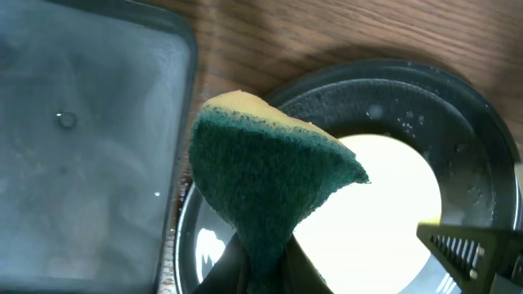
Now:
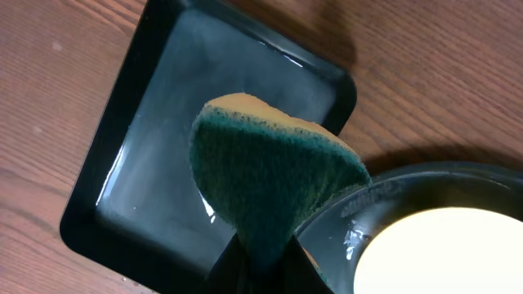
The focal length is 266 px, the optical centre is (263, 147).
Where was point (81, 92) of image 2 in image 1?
out of view
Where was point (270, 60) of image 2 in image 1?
[94, 25]
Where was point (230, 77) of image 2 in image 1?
[52, 62]
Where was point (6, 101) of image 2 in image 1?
out of view
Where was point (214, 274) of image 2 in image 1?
on the gripper
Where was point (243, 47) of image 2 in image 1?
[51, 18]
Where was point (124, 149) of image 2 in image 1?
out of view
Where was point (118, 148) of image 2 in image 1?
out of view
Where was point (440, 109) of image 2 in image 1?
[311, 32]
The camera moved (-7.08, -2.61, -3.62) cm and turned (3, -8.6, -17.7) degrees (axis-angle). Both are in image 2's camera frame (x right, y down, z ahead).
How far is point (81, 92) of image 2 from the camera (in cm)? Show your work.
In image 1: out of view, so can't triangulate
Depth by eye ≈ 26.8 cm
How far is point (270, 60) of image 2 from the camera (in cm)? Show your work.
In image 1: (94, 25)
Lens distortion: small
Corrected for the turn = (94, 25) rotated by (-3, 8.6, 17.7) degrees = (186, 13)
Disparity in x = 186 - 270 = -84 px
Pixels from centre = 186 - 263 = -77 px
Depth = (focal length × move right - pixels from centre × move ahead) / disparity = (266 × (-7.08) - (-77) × (-3.62)) / (-84) = (-1883.28 - 278.74) / (-84) = -2162.02 / (-84) = 25.7 cm
